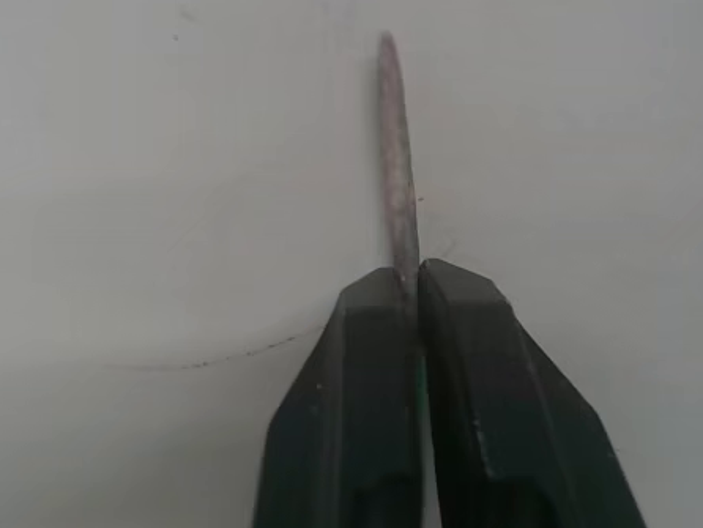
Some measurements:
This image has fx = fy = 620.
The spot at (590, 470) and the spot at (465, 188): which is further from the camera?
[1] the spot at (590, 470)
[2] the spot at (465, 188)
[2]

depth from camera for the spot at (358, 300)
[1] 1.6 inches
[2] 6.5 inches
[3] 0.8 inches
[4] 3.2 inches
[4]

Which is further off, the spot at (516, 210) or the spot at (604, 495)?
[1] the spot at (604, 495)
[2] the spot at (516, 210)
[2]

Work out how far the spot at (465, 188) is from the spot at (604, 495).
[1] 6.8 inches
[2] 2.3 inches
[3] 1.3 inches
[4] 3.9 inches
[2]

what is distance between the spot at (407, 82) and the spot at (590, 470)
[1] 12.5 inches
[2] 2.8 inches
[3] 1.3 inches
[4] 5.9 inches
[2]

